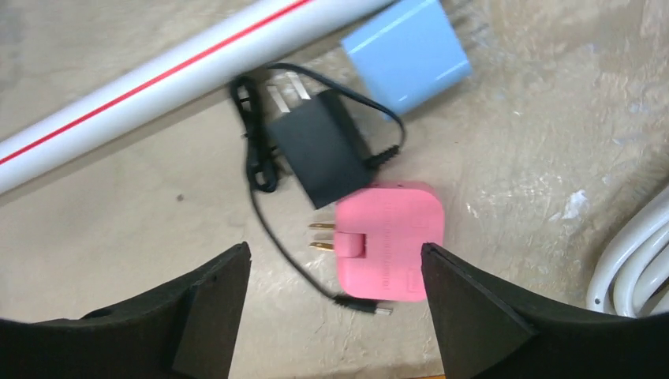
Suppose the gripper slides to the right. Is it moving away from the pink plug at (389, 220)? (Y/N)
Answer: N.
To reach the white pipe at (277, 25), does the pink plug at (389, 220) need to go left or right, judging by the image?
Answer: left
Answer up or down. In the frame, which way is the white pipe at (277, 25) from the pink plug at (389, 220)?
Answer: up
